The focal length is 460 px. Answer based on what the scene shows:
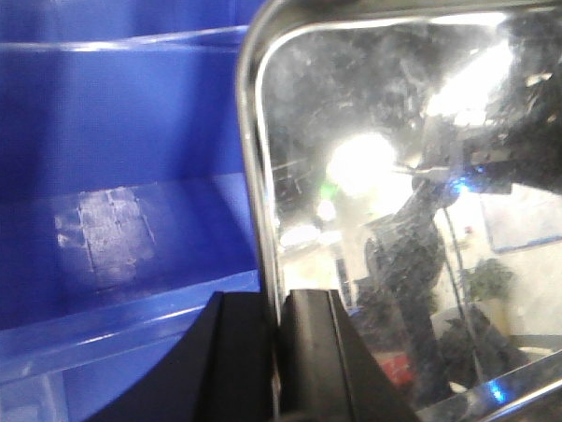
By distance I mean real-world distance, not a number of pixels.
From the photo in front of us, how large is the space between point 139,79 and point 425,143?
34.6 cm

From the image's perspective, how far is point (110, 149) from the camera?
0.487 m

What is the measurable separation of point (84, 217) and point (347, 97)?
1.341ft

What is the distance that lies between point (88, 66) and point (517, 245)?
37.6 centimetres

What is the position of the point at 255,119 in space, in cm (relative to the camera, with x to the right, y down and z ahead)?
(-0.8, -2.9, 14.7)

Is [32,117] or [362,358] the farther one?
[32,117]

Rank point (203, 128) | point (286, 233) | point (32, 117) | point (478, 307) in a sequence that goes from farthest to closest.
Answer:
point (203, 128)
point (32, 117)
point (478, 307)
point (286, 233)

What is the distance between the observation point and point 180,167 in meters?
0.556

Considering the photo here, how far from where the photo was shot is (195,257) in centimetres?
49.0

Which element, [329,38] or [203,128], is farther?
[203,128]

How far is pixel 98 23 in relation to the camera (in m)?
0.613

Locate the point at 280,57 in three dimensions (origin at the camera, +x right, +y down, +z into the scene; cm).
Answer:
(0.0, -5.0, 15.0)

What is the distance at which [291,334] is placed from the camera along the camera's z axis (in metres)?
0.102

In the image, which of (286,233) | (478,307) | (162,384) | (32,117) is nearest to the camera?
(162,384)

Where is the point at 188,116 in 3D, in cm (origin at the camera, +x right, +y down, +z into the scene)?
(-10.1, -10.3, 49.6)

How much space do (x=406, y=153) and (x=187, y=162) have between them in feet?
1.369

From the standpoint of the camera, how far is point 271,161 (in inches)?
5.90

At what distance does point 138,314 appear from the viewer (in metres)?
0.251

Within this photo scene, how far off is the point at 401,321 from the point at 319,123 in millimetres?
81

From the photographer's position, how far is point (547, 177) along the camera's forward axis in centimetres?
20.9

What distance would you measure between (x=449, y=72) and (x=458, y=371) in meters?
0.117

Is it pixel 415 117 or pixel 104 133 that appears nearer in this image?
pixel 415 117

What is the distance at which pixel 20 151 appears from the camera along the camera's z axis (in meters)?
0.440
